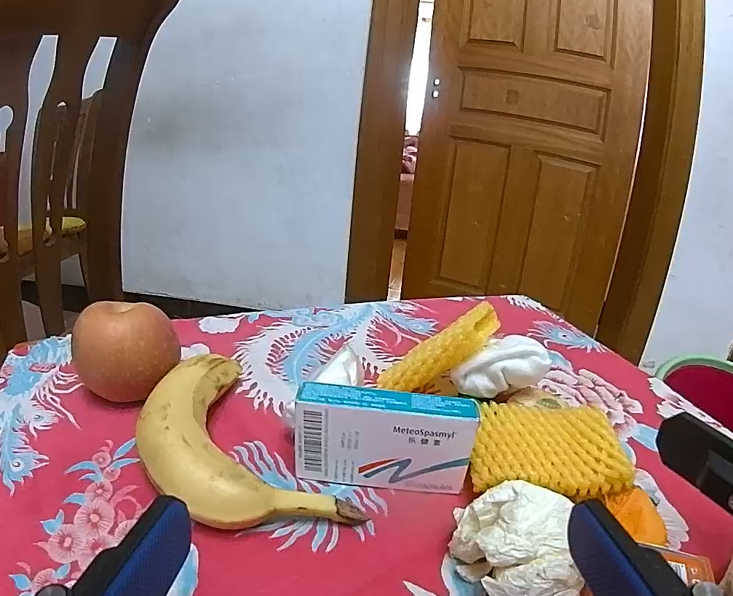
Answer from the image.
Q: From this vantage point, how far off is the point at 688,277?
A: 113.3cm
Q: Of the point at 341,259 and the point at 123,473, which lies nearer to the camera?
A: The point at 123,473
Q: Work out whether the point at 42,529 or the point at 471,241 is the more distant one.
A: The point at 471,241
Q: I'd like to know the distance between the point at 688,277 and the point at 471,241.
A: 79.6cm
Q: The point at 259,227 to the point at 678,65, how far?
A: 140.0cm
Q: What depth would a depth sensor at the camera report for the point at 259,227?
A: 141.1cm
